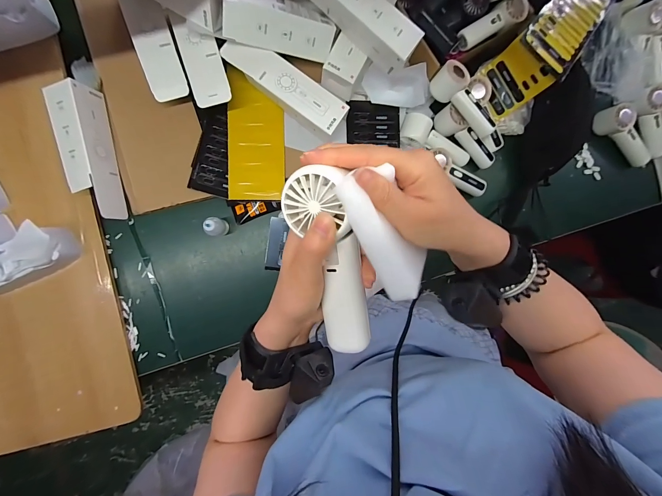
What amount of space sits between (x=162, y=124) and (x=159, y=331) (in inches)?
15.74

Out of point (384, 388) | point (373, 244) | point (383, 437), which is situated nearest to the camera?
point (373, 244)

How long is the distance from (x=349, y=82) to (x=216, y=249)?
409 millimetres

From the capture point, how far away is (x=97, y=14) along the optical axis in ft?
1.854

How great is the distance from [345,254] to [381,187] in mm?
59

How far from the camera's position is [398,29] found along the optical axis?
1.611 ft

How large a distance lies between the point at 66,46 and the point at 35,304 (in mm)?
498

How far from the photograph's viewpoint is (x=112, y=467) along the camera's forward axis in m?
1.238

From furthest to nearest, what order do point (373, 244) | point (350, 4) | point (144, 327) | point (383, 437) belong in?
point (144, 327)
point (350, 4)
point (383, 437)
point (373, 244)

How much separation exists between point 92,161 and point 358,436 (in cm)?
59.5

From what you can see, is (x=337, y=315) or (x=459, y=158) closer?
(x=337, y=315)

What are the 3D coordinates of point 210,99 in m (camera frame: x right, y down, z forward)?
(-0.208, -0.257, 0.517)

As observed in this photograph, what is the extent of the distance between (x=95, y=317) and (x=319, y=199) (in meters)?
0.605

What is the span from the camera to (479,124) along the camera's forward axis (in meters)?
0.584

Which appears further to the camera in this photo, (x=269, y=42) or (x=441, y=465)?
(x=269, y=42)

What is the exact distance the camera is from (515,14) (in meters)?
0.589

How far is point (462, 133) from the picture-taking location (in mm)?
625

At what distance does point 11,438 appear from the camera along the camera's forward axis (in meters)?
0.552

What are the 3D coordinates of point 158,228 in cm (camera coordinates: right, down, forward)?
(-34.5, -3.8, 59.6)

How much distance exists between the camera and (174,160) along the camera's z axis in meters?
0.561

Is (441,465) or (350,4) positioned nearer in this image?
(441,465)

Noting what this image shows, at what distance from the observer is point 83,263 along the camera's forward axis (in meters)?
0.570

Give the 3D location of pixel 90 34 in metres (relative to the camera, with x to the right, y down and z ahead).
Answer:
(-0.453, -0.404, 0.563)
